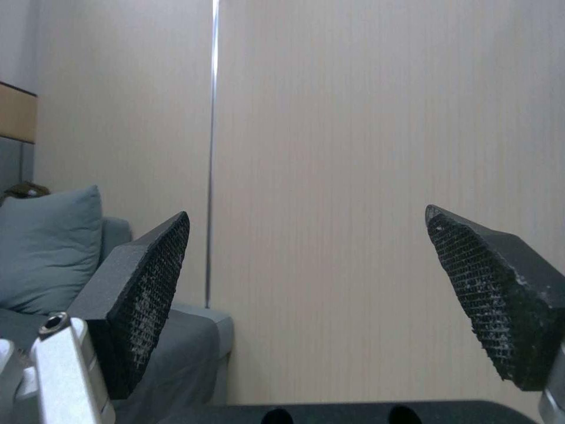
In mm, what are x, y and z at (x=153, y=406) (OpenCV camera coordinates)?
(-318, 353, 702)

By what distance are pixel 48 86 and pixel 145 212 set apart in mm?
864

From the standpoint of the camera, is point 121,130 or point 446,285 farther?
point 121,130

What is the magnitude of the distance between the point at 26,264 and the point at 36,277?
0.261ft

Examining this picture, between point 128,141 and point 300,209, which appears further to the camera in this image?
point 128,141

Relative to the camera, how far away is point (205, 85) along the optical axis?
3.627 feet

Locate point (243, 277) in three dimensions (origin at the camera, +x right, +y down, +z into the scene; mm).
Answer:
(-151, 178, 1082)

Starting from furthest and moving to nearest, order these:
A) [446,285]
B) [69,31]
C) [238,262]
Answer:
[69,31]
[238,262]
[446,285]

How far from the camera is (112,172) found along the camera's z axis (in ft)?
4.40

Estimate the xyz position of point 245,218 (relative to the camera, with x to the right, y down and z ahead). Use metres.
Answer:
(-0.140, 0.014, 1.070)

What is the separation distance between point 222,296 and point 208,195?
30.0cm

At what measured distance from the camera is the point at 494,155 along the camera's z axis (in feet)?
2.46

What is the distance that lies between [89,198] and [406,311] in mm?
1243

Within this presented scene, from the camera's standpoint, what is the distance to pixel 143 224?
1.28 meters

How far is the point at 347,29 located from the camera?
86.6 cm

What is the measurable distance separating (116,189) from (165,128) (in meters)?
0.36

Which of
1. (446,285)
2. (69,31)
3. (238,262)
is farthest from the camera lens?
(69,31)

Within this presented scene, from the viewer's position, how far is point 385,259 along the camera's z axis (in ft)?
2.89

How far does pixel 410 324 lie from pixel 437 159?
371 mm

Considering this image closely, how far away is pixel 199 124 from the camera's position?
3.723 ft

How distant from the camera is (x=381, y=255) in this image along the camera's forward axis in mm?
885

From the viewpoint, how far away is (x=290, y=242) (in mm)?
1004

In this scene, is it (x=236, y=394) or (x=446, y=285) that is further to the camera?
(x=236, y=394)
